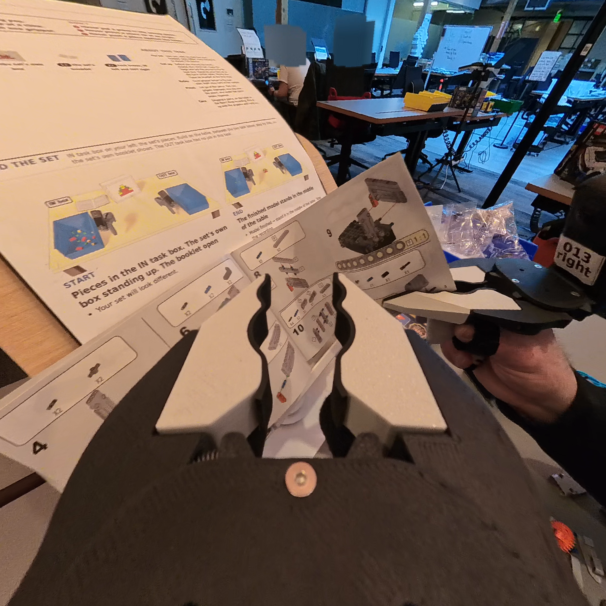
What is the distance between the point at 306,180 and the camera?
29.8cm

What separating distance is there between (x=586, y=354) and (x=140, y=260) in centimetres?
76.0

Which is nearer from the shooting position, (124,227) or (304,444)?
(124,227)

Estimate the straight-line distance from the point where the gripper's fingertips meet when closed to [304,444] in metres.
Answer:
0.292

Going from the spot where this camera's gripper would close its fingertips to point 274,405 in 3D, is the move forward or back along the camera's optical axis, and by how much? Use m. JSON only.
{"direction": "forward", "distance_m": 0.047}

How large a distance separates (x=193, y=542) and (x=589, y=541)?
1.645ft

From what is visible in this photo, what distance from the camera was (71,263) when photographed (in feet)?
0.510

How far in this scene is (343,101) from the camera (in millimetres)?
2392

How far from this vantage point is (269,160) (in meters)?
0.269

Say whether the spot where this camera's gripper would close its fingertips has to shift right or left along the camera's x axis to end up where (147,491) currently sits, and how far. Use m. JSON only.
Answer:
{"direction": "left", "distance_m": 0.029}

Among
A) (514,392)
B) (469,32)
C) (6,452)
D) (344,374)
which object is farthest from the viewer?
(469,32)

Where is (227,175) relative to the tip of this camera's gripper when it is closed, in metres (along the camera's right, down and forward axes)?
(-0.070, -0.101, 0.082)

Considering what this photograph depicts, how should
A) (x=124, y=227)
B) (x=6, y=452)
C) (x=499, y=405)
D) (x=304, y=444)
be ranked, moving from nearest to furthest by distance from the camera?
(x=6, y=452) < (x=124, y=227) < (x=499, y=405) < (x=304, y=444)

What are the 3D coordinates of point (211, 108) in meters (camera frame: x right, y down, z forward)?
(-0.090, -0.191, 0.250)

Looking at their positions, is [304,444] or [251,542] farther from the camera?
[304,444]

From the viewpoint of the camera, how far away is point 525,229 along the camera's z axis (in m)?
2.440

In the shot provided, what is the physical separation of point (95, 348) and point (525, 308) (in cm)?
30.3

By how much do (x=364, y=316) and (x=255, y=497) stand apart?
69 mm

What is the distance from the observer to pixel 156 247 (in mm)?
186

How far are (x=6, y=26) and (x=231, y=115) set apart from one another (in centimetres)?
16.9

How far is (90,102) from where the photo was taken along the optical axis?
0.634 feet

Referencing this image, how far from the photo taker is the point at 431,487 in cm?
4.8

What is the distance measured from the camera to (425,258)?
0.196m

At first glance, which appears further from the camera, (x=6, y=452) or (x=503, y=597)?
(x=6, y=452)

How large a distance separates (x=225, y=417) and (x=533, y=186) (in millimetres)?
1902

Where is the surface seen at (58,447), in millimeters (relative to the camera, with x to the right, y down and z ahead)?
(-139, 82, 145)

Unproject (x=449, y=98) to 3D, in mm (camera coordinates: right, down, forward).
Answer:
(1330, -1851, 2307)
